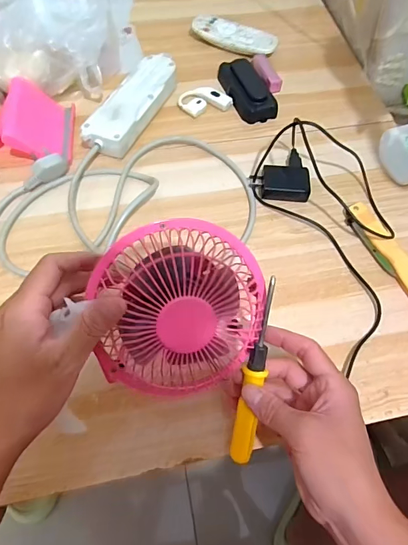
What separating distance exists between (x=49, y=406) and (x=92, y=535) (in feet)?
3.454

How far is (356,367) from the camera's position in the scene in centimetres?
36.6

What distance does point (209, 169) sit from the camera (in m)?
0.467

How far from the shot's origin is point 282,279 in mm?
404

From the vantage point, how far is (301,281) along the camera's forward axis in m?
0.404

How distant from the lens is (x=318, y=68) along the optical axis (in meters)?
0.579

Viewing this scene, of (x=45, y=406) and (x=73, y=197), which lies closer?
(x=45, y=406)

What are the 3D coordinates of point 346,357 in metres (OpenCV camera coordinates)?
(0.136, 0.081, 0.368)

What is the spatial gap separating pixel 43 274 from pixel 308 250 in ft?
0.914

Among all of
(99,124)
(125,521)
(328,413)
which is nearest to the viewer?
(328,413)

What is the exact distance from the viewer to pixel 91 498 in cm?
106.6

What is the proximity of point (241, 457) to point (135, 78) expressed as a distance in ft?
1.494

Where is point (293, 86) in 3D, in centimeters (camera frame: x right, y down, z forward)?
(12.9, -26.7, 55.3)

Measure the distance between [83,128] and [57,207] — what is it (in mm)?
99

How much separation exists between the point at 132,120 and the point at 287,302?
0.279 metres

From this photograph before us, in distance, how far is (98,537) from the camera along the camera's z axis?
105.0 cm

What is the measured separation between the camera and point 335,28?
2.047 feet

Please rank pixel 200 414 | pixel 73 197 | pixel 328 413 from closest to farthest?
pixel 328 413, pixel 200 414, pixel 73 197

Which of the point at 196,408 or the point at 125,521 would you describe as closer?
the point at 196,408

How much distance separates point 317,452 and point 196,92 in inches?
18.00

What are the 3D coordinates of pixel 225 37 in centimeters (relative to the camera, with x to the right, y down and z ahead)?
(3.1, -34.7, 56.9)

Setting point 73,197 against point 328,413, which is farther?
point 73,197

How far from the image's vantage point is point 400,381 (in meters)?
0.362
